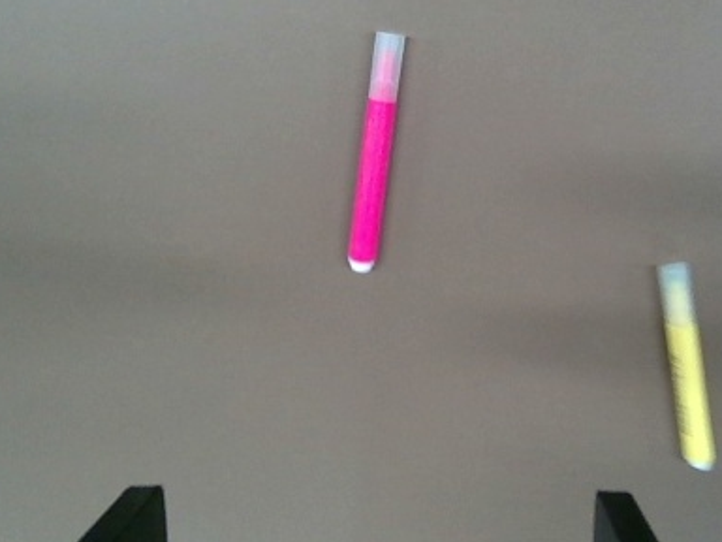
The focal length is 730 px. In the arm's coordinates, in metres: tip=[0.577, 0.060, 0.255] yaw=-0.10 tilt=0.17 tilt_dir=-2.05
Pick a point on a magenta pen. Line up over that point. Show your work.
Magenta pen: at (375, 151)
Spot straight below the gripper: (439, 225)
Offset right in the image ≈ -0.034 m
Offset up in the image ≈ 0.043 m
Image right, in the arm's axes = (cos(yaw), sin(yaw)) = (cos(-0.10), sin(-0.10)) = (0.995, -0.100)
Image up, in the arm's axes = (-sin(yaw), cos(yaw)) = (0.100, 0.995)
Move = offset right × image right + offset up × image up = -0.034 × (0.995, -0.100) + 0.043 × (0.100, 0.995) = (-0.030, 0.046) m
New position = tip + move = (0.577, 0.060) + (-0.030, 0.046) = (0.547, 0.106) m
Length of the move = √((-0.030)² + 0.046²) = 0.055 m
Already lined up (within 0.02 m)? 0.055 ≥ 0.02, so no
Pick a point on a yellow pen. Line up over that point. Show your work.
Yellow pen: at (687, 366)
Spot straight below the gripper: (439, 225)
Offset right in the image ≈ 0.146 m
Offset up in the image ≈ -0.087 m
Image right, in the arm's axes = (cos(yaw), sin(yaw)) = (cos(-0.10), sin(-0.10)) = (0.995, -0.100)
Image up, in the arm's axes = (-sin(yaw), cos(yaw)) = (0.100, 0.995)
Move = offset right × image right + offset up × image up = 0.146 × (0.995, -0.100) + (-0.087) × (0.100, 0.995) = (0.137, -0.101) m
New position = tip + move = (0.577, 0.060) + (0.137, -0.101) = (0.714, -0.041) m
Length of the move = √(0.137² + (-0.101)²) = 0.170 m
Already lined up (within 0.02 m)? 0.170 ≥ 0.02, so no
